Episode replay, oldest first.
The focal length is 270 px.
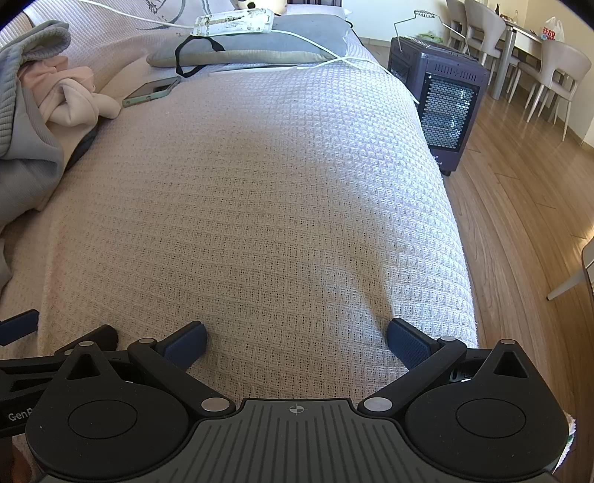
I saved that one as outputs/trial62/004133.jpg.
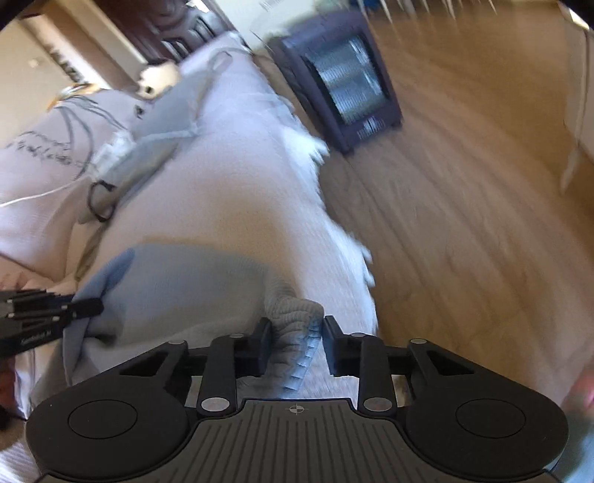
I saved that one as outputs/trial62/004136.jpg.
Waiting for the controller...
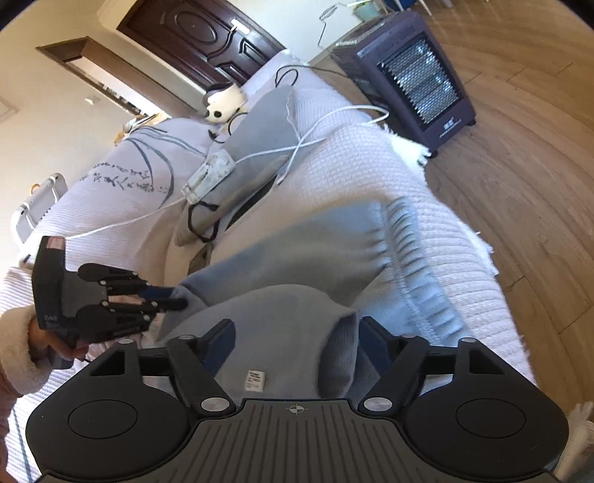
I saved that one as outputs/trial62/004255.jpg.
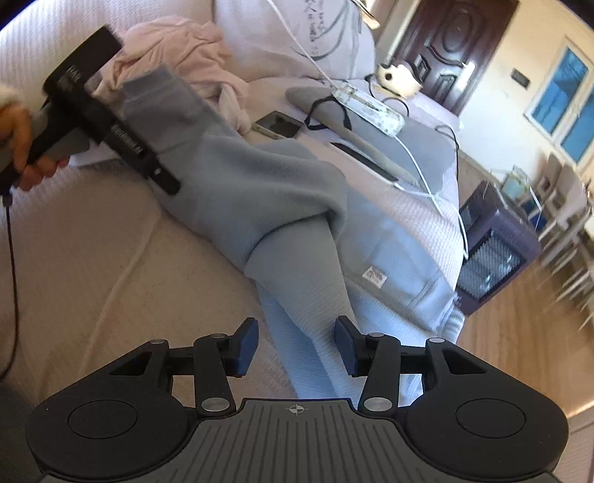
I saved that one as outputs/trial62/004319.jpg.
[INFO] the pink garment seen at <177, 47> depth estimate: 25.9 cm
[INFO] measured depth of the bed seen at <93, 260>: 21.4 cm
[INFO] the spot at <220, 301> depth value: 22.3 cm
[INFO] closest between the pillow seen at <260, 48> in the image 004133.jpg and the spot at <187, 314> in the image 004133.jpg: the spot at <187, 314> in the image 004133.jpg
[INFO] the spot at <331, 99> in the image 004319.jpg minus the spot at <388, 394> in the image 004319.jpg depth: 46.7 cm
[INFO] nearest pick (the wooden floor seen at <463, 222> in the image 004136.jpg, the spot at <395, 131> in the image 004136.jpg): the wooden floor seen at <463, 222> in the image 004136.jpg
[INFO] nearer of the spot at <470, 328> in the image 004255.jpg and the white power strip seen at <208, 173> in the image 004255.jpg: the spot at <470, 328> in the image 004255.jpg
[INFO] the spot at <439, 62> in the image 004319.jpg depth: 254.0 cm
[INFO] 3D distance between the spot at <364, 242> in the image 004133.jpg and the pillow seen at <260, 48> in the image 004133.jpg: 41.1 cm
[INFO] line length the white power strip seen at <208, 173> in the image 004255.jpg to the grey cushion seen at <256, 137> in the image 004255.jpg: 12.3 cm
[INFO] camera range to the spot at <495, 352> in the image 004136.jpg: 38.4 cm
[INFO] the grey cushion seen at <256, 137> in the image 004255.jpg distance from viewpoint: 48.5 cm
